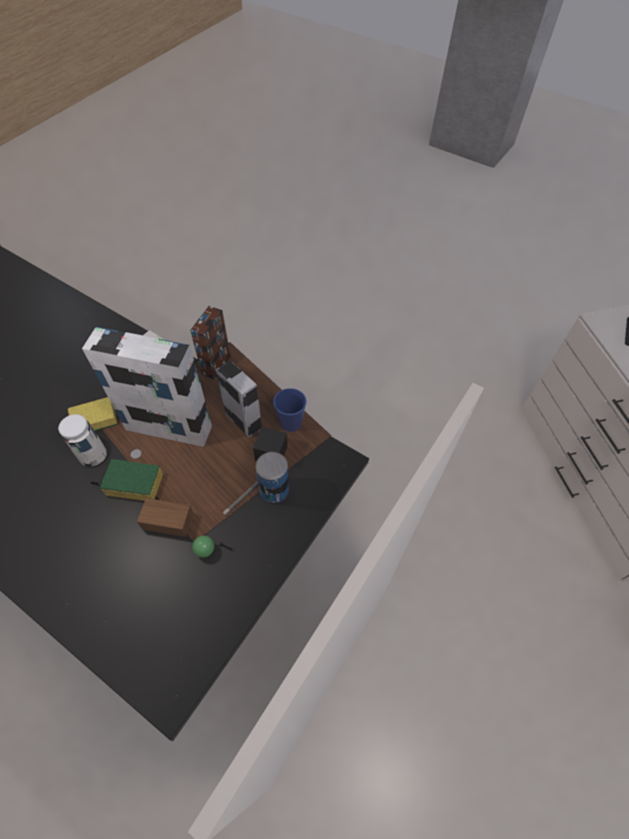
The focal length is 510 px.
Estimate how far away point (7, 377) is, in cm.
133.8
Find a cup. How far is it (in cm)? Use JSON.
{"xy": [290, 405], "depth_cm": 126.0}
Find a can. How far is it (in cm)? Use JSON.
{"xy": [273, 477], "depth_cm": 105.4}
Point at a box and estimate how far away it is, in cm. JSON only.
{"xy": [239, 398], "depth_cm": 112.9}
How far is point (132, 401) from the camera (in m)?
1.131
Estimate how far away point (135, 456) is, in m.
1.210
